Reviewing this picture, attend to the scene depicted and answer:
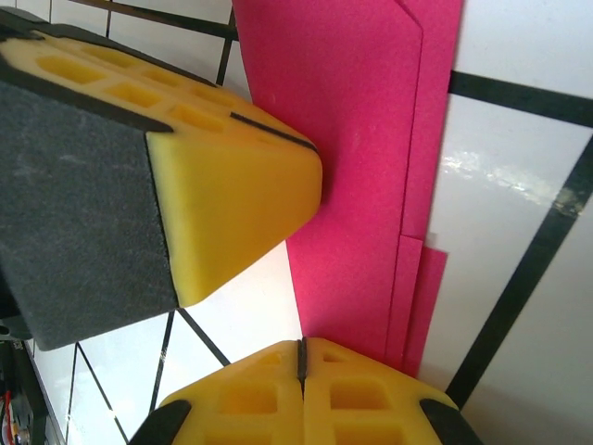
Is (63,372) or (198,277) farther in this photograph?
(63,372)

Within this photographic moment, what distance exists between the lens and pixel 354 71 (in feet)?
0.264

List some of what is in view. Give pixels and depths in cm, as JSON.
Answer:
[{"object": "stacked layers", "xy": [371, 167], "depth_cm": 8.0}]

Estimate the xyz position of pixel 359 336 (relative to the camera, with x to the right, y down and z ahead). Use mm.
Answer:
(15, 26, 86)

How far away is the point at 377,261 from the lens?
0.081 metres

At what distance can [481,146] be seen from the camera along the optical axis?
6.6cm

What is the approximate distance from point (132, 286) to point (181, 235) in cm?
1.5

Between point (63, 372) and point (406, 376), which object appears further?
point (63, 372)

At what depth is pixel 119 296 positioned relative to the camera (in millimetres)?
69

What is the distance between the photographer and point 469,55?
0.066 metres

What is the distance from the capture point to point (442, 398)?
0.208 ft

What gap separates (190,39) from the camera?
127 millimetres

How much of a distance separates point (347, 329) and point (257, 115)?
0.186 ft

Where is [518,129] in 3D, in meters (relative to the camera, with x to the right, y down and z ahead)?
(0.038, -0.017, 0.062)

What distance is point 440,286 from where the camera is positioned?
0.239ft

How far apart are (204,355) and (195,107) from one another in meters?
0.094

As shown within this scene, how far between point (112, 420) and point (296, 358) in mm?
181

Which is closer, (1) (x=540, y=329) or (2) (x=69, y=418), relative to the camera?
(1) (x=540, y=329)
